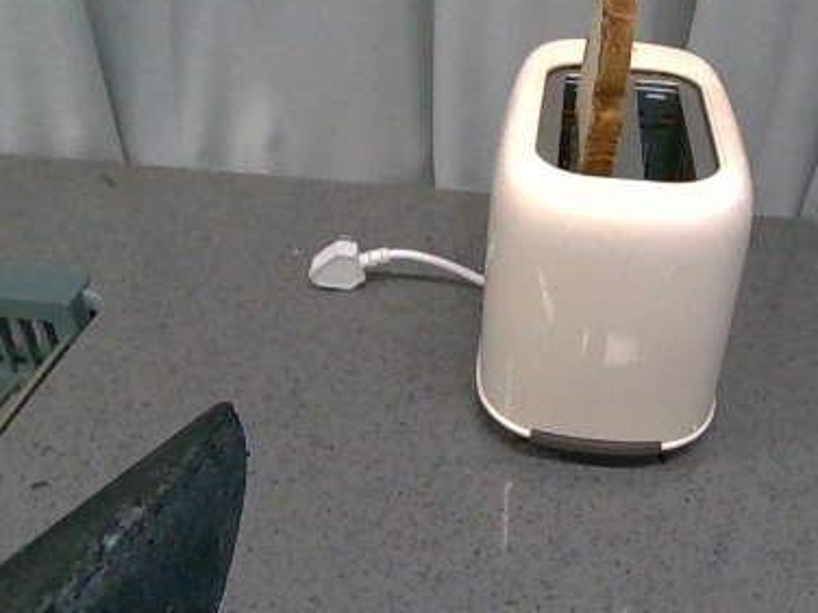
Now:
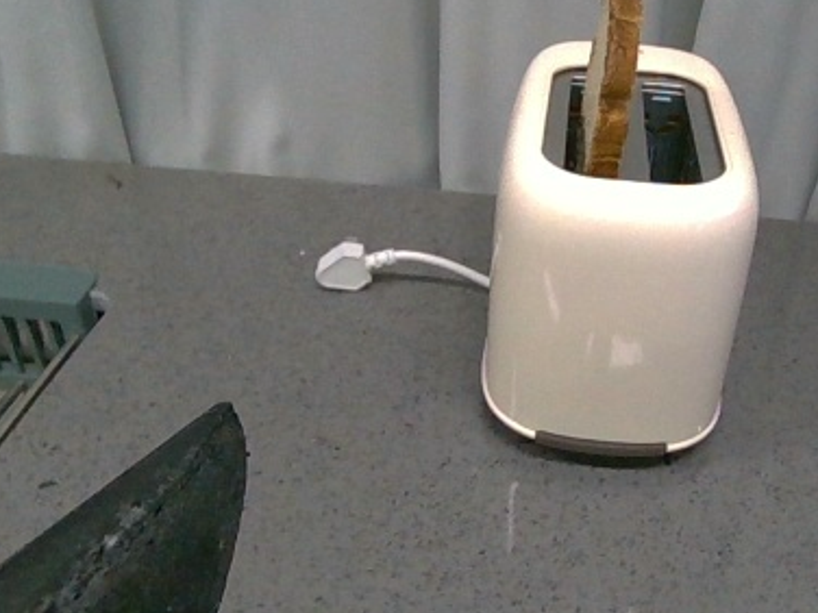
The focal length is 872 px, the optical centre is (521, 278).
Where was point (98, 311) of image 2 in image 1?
[91, 311]
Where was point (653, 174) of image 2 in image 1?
[647, 172]
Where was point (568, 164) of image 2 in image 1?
[562, 162]
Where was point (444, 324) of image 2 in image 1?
[439, 323]
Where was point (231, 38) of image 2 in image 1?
[224, 36]
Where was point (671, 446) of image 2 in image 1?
[665, 445]
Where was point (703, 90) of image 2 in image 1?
[697, 87]
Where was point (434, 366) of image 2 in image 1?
[428, 365]
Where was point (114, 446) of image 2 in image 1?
[107, 446]
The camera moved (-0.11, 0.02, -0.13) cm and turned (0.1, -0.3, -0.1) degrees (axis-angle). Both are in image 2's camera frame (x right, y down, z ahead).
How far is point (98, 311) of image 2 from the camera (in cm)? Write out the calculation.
In image 1: (91, 311)
Lens distortion: small
Corrected for the turn = (91, 311) rotated by (-0.1, 0.3, 0.1) degrees = (97, 312)
Parallax in x = 97 - 98 = -1 px, too small to triangulate
Estimated depth ≈ 59.0 cm
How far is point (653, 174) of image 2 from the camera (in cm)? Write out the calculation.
In image 1: (647, 172)
Lens distortion: small
Corrected for the turn = (647, 172) rotated by (-0.1, 0.3, 0.1) degrees = (652, 174)
Parallax in x = 652 - 653 = -1 px, too small to triangulate
Estimated depth ≈ 49.8 cm
